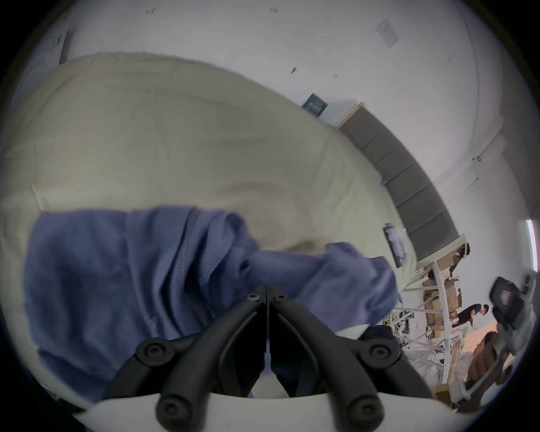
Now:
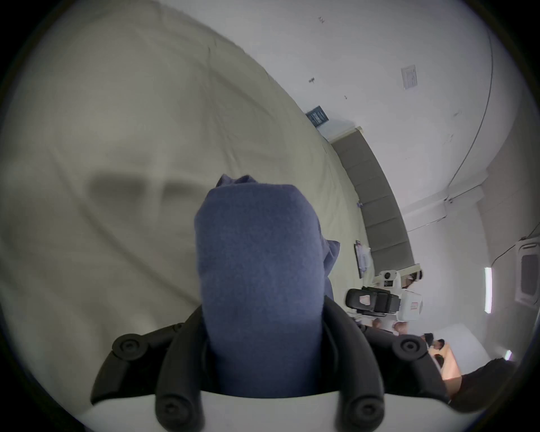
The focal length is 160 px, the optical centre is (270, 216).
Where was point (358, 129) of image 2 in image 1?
[361, 105]
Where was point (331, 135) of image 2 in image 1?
[336, 120]
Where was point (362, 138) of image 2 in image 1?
[368, 113]
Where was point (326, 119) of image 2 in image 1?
[325, 105]
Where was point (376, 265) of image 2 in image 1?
[416, 248]
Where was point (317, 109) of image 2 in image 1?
[312, 97]
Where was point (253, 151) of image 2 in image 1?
[194, 142]
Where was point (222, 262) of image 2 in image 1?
moved
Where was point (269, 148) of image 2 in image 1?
[223, 135]
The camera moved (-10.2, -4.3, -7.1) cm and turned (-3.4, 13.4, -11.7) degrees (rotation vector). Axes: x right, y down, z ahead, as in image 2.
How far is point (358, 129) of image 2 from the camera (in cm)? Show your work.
In image 1: (361, 105)
Lens distortion: too large to triangulate
Depth ≈ 112.0 cm
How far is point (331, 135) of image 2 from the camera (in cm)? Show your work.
In image 1: (336, 120)
Lens distortion: too large to triangulate
Depth ≈ 126.4 cm
